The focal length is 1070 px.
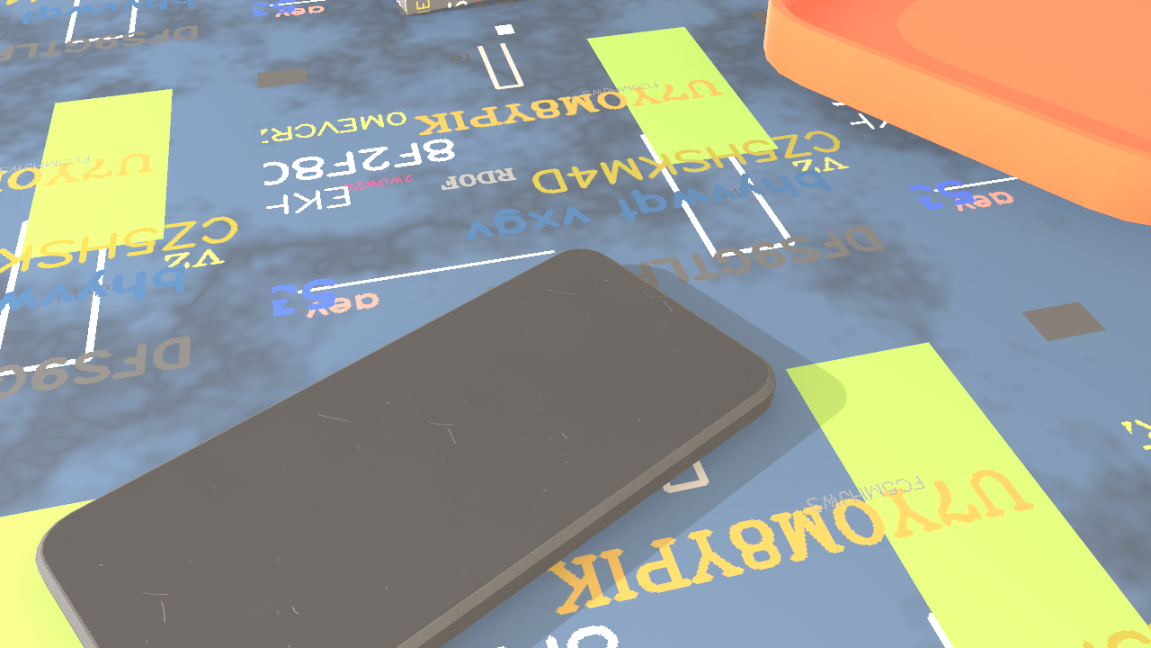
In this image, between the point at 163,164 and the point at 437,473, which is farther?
the point at 163,164

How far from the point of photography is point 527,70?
1.310 feet

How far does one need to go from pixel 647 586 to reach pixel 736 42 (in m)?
0.258

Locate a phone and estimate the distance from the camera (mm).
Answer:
(414, 474), 236 mm

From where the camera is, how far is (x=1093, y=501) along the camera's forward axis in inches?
9.45

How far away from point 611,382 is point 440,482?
0.164 ft

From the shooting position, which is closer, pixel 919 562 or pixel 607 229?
pixel 919 562

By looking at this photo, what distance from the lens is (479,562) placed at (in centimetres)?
21.8

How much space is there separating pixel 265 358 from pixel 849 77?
0.726ft

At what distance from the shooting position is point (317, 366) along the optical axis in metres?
0.276

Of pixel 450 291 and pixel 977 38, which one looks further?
pixel 977 38

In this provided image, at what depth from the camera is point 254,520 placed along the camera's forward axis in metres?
0.227

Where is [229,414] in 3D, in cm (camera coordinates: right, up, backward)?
(-8.5, -2.2, -26.3)

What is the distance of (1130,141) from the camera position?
352 mm

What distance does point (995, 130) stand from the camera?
339 millimetres

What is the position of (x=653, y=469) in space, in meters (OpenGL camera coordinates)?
(0.017, -0.032, -0.238)

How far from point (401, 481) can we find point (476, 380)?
3.5 centimetres

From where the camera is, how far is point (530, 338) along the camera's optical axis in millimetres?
271
